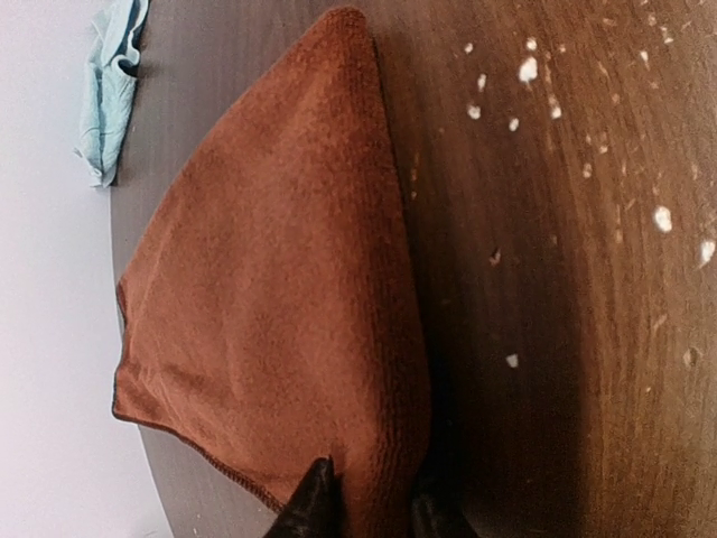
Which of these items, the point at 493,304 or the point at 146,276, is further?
the point at 146,276

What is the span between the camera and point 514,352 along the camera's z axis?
74 mm

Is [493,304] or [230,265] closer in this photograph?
[493,304]

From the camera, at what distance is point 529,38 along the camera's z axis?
64mm

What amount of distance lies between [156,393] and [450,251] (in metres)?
0.226

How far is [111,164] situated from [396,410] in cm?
45.4

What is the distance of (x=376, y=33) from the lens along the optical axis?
3.62 inches

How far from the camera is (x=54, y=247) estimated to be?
36.6 centimetres

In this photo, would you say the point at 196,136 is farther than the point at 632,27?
Yes

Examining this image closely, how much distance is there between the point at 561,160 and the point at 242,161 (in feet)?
0.330

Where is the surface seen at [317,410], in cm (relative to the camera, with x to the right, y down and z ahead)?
(-1.5, 3.8, 10.5)

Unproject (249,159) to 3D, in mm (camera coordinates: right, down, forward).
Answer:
(-40, -40, 118)

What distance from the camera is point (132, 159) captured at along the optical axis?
0.310 meters

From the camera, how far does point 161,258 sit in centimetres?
18.2

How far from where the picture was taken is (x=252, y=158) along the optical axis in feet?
0.382

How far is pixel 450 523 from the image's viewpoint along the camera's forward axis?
0.061m

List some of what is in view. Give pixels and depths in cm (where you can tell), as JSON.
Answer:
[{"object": "pale-blue towel", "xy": [110, 90]}, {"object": "rust-red towel", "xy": [280, 280], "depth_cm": 10.9}]

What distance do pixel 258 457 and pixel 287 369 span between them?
49 millimetres
